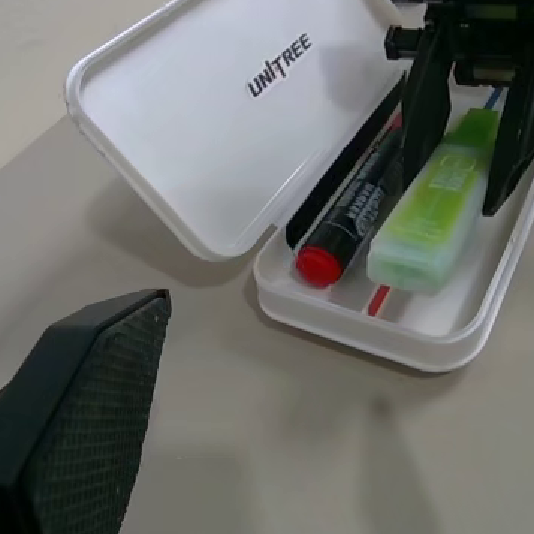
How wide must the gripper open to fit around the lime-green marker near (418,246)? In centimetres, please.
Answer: 2.7 centimetres.
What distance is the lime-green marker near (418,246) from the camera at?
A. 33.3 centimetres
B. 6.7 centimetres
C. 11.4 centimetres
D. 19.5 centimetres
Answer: D
